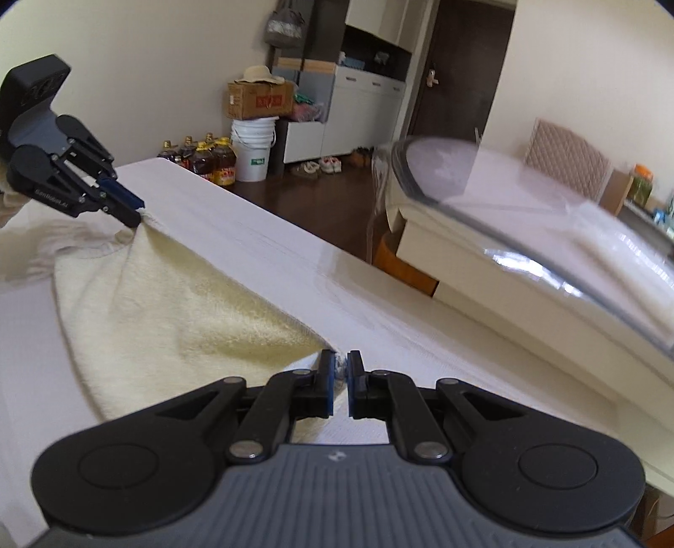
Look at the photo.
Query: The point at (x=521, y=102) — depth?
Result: Approximately 1.20 meters.
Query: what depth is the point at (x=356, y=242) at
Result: Approximately 1.70 meters.
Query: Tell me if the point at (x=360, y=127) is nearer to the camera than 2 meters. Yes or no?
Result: No.
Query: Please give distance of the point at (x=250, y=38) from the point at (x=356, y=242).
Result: Approximately 1.62 meters.
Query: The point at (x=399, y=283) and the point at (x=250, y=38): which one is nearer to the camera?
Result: The point at (x=399, y=283).
